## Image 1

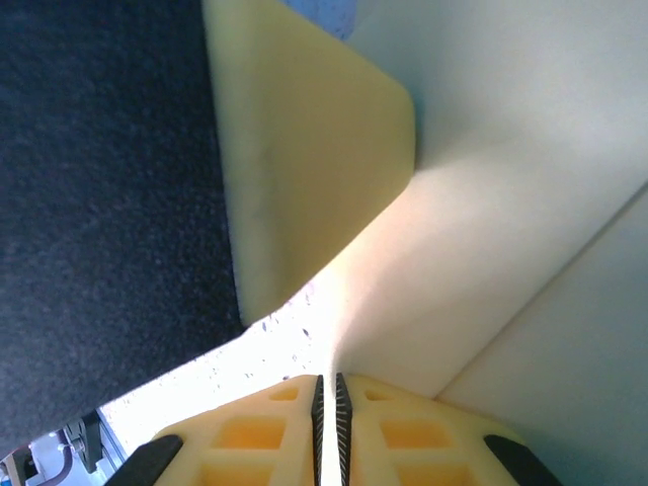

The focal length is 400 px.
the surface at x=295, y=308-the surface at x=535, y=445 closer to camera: the surface at x=535, y=445
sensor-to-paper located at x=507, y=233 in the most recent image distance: 6 cm
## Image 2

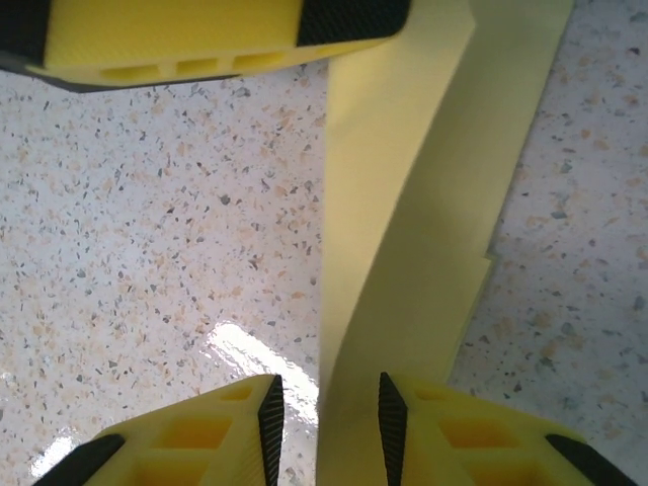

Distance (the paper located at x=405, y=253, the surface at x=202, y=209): 7 cm
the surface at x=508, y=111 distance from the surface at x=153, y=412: 11 cm
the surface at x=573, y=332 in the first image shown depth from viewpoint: 6 cm
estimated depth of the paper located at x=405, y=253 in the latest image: 11 cm
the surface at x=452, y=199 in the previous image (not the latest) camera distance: 7 cm
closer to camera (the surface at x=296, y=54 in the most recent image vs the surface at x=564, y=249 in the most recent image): the surface at x=296, y=54 in the most recent image
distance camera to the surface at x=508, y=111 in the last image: 10 cm
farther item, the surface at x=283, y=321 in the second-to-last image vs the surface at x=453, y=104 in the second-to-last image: the surface at x=283, y=321 in the second-to-last image
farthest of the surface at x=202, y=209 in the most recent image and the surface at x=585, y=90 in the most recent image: the surface at x=202, y=209 in the most recent image
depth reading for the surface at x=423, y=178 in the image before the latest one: 7 cm
